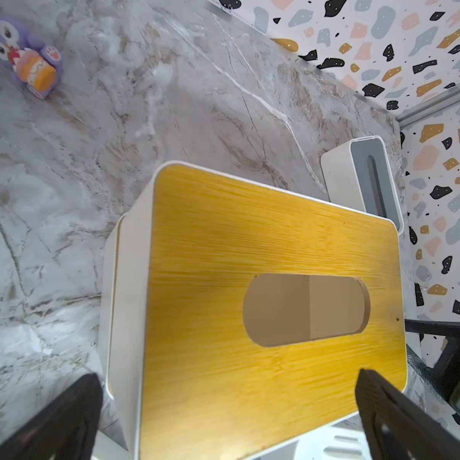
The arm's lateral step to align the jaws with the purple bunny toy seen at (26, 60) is 17.4 centimeters left.
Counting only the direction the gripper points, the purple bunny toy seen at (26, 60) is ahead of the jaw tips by 19.9 centimeters.
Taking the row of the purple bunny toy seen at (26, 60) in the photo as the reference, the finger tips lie below it.
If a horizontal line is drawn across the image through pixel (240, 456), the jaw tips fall above it.
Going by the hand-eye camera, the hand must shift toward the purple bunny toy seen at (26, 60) up.
